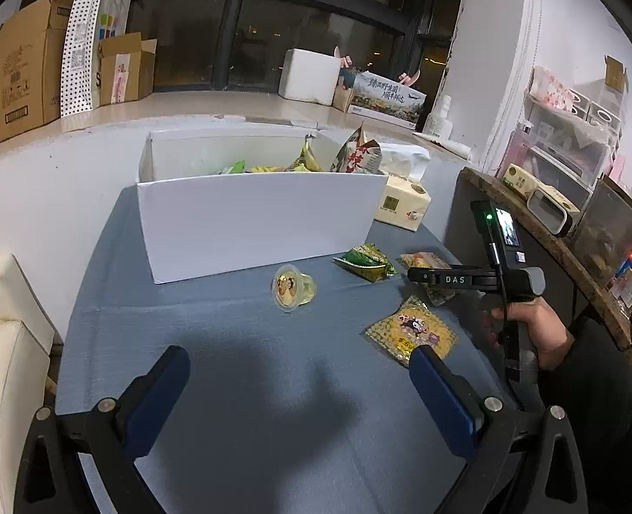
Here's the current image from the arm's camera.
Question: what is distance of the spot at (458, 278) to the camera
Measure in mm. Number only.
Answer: 265

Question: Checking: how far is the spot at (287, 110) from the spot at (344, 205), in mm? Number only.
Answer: 370

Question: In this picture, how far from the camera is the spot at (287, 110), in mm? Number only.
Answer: 543

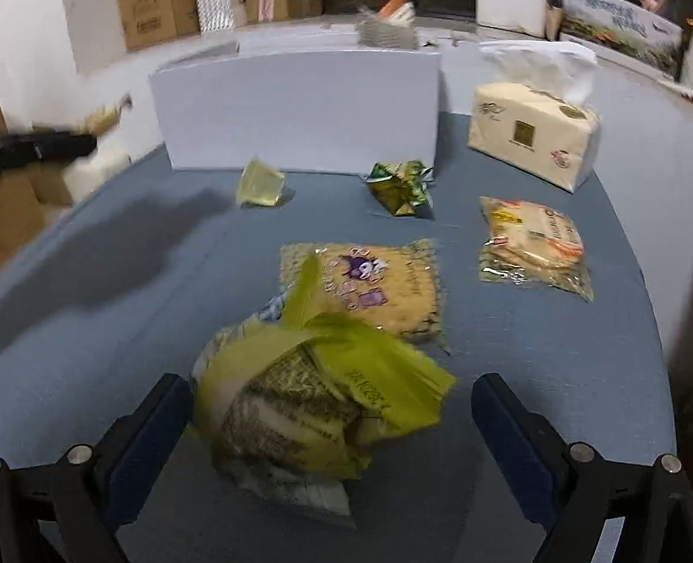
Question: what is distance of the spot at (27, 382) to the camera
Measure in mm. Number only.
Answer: 162

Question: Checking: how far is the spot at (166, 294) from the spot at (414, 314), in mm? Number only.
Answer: 160

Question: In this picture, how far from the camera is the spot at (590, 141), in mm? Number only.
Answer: 271

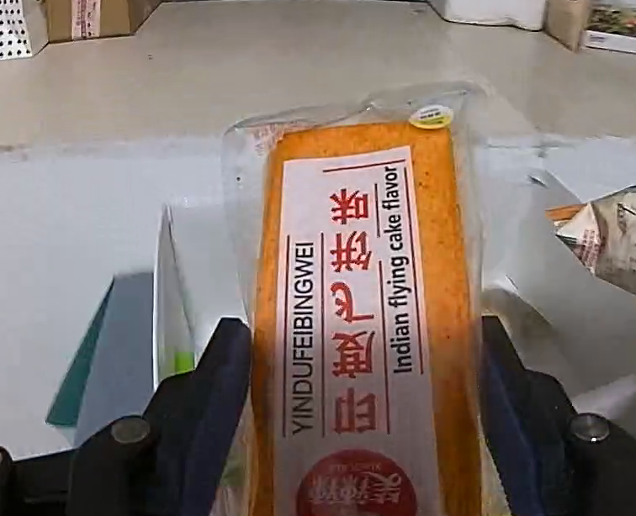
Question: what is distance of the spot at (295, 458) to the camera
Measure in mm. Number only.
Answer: 108

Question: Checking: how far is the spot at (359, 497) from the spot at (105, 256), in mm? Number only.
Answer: 395

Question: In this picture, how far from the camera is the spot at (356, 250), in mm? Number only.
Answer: 127

